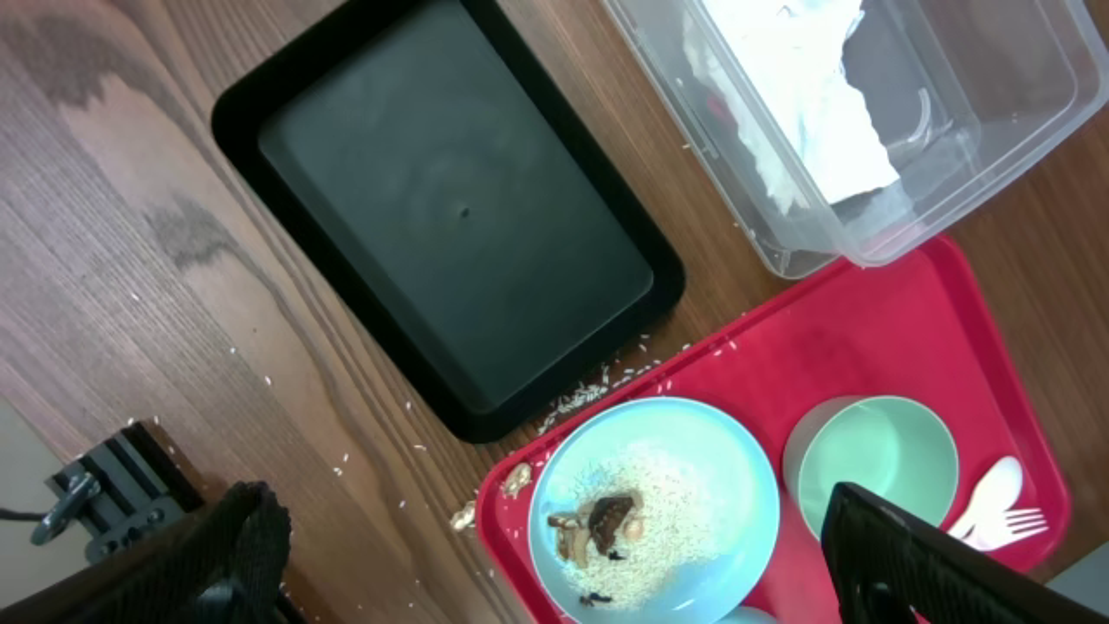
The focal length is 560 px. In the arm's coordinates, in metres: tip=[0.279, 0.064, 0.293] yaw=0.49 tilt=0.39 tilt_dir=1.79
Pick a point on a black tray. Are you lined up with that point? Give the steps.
Black tray: pixel (409, 146)
Going straight down, the gripper lands at: (507, 325)
Offset right in the image ≈ -0.067 m
Offset up in the image ≈ 0.124 m
Image right, in the arm's axes = (cos(yaw), sin(yaw)) = (cos(0.49), sin(0.49)) = (0.882, 0.471)
Image up, in the arm's axes = (-sin(yaw), cos(yaw)) = (-0.471, 0.882)
Move = offset right · image right + offset up · image up = -0.067 · (0.882, 0.471) + 0.124 · (-0.471, 0.882) = (-0.117, 0.078) m
Target = tip + move = (0.279, 0.064) + (-0.117, 0.078) = (0.162, 0.142) m
Distance to move = √((-0.117)² + 0.078²) = 0.141 m
Lined up (within 0.02 m)? 0.141 ≥ 0.02, so no
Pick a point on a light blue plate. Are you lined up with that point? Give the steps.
Light blue plate: pixel (687, 427)
Going straight down, the gripper lands at: (507, 325)
Offset right in the image ≈ 0.132 m
Offset up in the image ≈ -0.075 m
Image right, in the arm's axes = (cos(yaw), sin(yaw)) = (cos(0.49), sin(0.49)) = (0.882, 0.471)
Image up, in the arm's axes = (-sin(yaw), cos(yaw)) = (-0.471, 0.882)
Move = offset right · image right + offset up · image up = 0.132 · (0.882, 0.471) + (-0.075) · (-0.471, 0.882) = (0.152, -0.004) m
Target = tip + move = (0.279, 0.064) + (0.152, -0.004) = (0.431, 0.060) m
Distance to move = √(0.152² + (-0.004)²) = 0.152 m
Lined up (within 0.02 m)? 0.152 ≥ 0.02, so no
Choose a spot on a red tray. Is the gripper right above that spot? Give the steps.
Red tray: pixel (879, 330)
Going straight down, the gripper lands at: (507, 325)
Offset right in the image ≈ 0.287 m
Offset up in the image ≈ -0.004 m
Image right, in the arm's axes = (cos(yaw), sin(yaw)) = (cos(0.49), sin(0.49)) = (0.882, 0.471)
Image up, in the arm's axes = (-sin(yaw), cos(yaw)) = (-0.471, 0.882)
Move = offset right · image right + offset up · image up = 0.287 · (0.882, 0.471) + (-0.004) · (-0.471, 0.882) = (0.255, 0.132) m
Target = tip + move = (0.279, 0.064) + (0.255, 0.132) = (0.534, 0.196) m
Distance to move = √(0.255² + 0.132²) = 0.287 m
Lined up (within 0.02 m)? 0.287 ≥ 0.02, so no
